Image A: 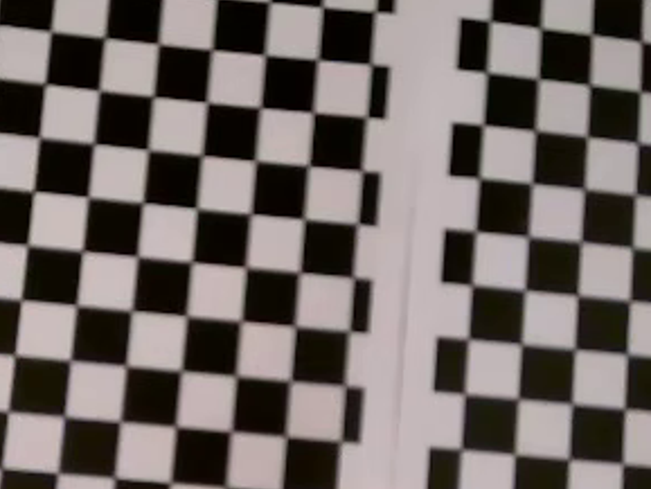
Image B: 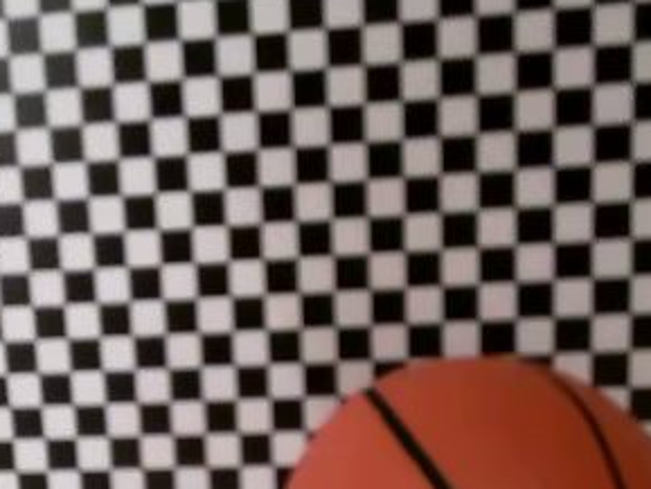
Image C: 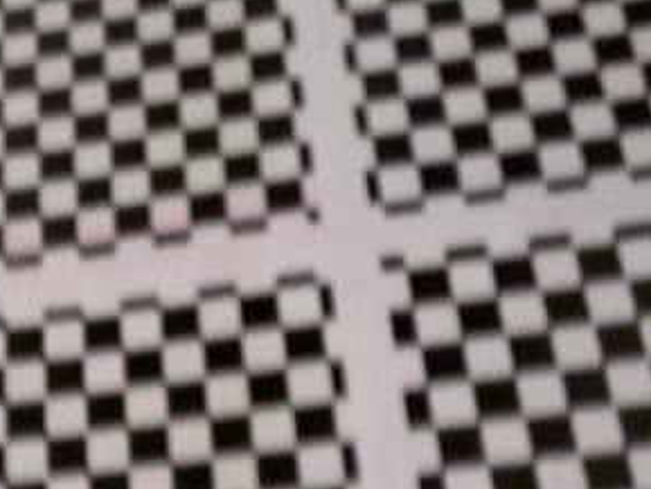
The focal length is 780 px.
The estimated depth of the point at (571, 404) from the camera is ten centimetres.
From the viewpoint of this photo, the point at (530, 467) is ten centimetres away.
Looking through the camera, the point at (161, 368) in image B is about fourteen centimetres away.
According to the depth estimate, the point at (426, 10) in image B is fourteen centimetres from the camera.
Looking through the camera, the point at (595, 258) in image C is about eleven centimetres away.
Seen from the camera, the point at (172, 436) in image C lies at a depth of ten centimetres.
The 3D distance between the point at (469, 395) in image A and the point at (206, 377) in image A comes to three centimetres.
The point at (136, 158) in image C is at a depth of eleven centimetres.
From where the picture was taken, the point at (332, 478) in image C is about ten centimetres away.
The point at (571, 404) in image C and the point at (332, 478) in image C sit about three centimetres from each other.
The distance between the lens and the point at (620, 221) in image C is eleven centimetres.
